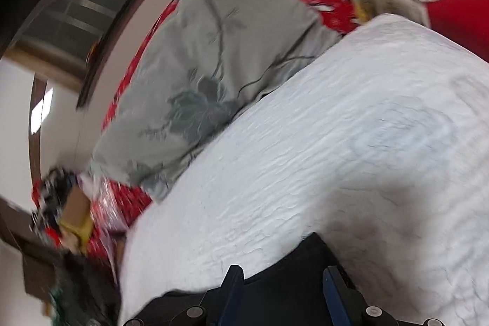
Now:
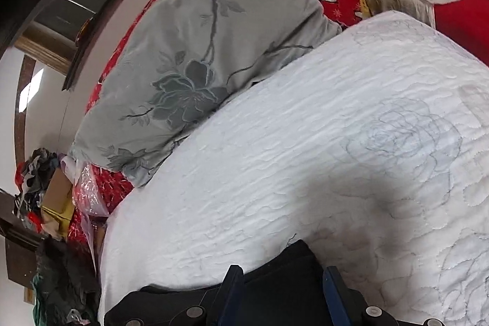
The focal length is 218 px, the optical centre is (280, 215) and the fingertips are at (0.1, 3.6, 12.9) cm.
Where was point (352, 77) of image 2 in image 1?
[353, 81]
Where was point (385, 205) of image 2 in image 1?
[389, 195]
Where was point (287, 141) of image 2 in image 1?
[298, 146]
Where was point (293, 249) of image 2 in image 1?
[307, 242]
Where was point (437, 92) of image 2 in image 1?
[430, 87]
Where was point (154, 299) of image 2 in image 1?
[177, 302]
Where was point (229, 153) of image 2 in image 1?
[244, 161]
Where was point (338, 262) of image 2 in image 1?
[349, 251]
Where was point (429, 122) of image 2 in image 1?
[425, 115]
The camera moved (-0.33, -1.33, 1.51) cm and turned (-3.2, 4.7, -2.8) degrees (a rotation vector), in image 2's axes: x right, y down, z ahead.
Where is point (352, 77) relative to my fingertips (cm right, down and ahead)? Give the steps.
Match in image 1: (353, 81)
Lens distortion: too large to triangulate
Estimated depth ≈ 20.2 cm
Right of the camera ≈ 8.1 cm
Down from the camera ≈ -15.7 cm
From the fingertips = (right, down, depth) − fingertips = (8.1, -15.7, 20.2) − (0.1, 3.6, 12.9) = (8.0, -19.3, 7.3) cm
Between the fingers? no
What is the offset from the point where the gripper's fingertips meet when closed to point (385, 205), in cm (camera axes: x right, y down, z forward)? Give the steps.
Match in image 1: (389, 195)
Lens distortion: noticeable, but triangulation still works here
Corrected for the turn = (389, 195) rotated by (3.2, -4.7, 2.8) degrees = (369, 188)
Shift in y = 188 − 205 = -17 px
Pixels from centre = 188 − 215 = -27 px
Depth = (focal length × move down − pixels from centre × move ahead) ÷ shift = (218 × (-1.33) − (-27) × 1.51) ÷ (-17) = (-289.94 − (-40.77)) ÷ (-17) = -249.17 ÷ (-17) = 14.7 cm
Right of the camera ≈ 7.7 cm
Down from the camera ≈ -0.7 cm
From the fingertips = (right, down, depth) − fingertips = (7.7, -0.7, 14.7) − (0.1, 3.6, 12.9) = (7.6, -4.3, 1.8) cm
Between the fingers? no
